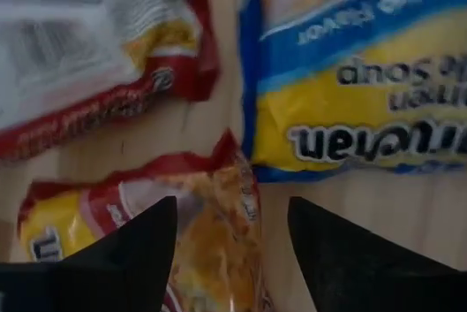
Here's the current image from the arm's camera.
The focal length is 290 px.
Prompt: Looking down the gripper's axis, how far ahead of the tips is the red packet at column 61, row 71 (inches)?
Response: 0.5 inches

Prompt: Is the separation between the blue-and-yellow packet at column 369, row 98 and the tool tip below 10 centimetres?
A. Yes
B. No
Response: A.

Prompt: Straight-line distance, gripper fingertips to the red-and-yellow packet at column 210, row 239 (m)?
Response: 0.015 metres

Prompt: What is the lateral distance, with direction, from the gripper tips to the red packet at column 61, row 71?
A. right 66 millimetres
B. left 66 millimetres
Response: B.

